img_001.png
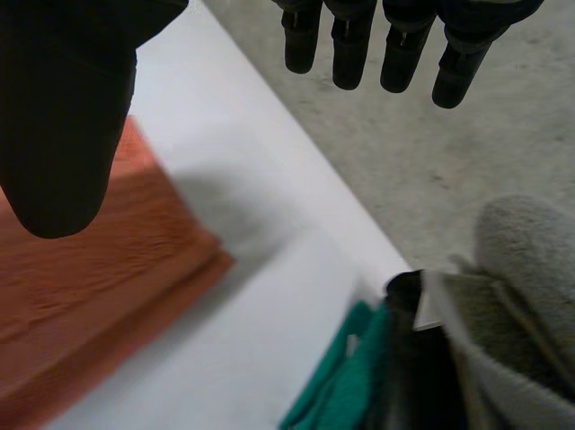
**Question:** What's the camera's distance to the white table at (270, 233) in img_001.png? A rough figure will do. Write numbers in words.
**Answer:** twenty-nine centimetres

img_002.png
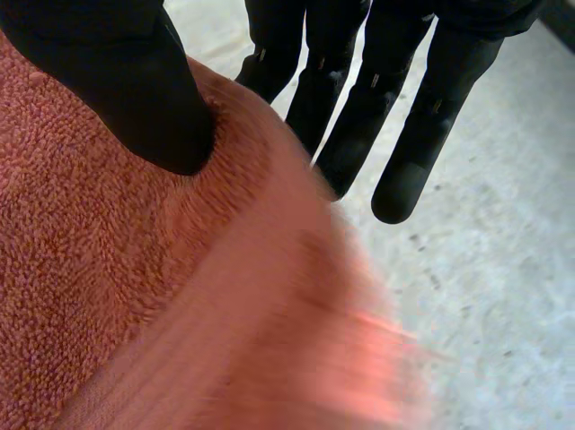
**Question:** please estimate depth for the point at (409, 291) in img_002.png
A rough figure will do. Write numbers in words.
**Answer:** fifty centimetres

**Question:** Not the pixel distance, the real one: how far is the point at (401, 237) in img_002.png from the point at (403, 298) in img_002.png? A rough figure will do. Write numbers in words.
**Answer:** nine centimetres

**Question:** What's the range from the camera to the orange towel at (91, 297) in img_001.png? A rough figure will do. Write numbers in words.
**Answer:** fourteen centimetres

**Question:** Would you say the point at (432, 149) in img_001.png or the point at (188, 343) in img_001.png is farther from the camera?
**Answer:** the point at (432, 149) in img_001.png

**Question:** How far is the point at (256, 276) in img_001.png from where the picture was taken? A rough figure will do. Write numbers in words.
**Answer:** twenty-four centimetres

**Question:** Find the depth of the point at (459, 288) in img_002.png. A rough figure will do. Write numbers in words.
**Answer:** fifty-two centimetres

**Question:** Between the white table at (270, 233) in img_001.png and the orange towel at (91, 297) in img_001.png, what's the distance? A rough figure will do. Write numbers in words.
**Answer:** sixteen centimetres

